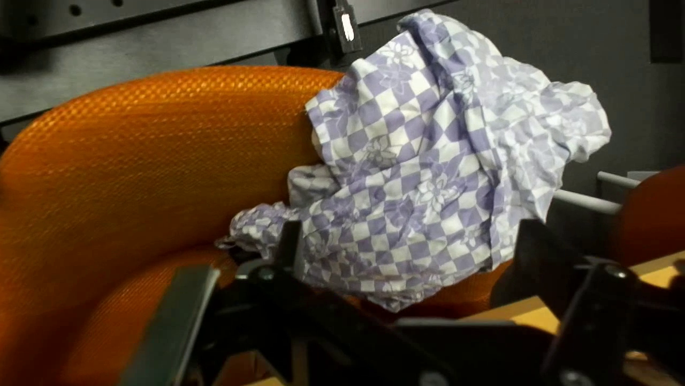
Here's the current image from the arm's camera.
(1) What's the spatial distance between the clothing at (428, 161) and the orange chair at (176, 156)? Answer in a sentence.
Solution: In the real scene, the clothing at (428, 161) and the orange chair at (176, 156) are separated by 18.4 cm, point to point.
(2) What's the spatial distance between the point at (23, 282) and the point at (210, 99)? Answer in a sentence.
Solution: In the real scene, the point at (23, 282) and the point at (210, 99) are separated by 23.4 cm, point to point.
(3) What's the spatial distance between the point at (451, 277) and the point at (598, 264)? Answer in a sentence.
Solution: In the real scene, the point at (451, 277) and the point at (598, 264) are separated by 20.5 cm, point to point.
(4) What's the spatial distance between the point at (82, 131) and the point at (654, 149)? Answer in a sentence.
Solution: In the real scene, the point at (82, 131) and the point at (654, 149) are separated by 202.9 cm, point to point.
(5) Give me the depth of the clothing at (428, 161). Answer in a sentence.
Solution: In this image, the depth of the clothing at (428, 161) is roughly 28.4 cm.
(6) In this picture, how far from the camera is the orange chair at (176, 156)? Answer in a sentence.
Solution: The orange chair at (176, 156) has a depth from the camera of 28.9 cm.
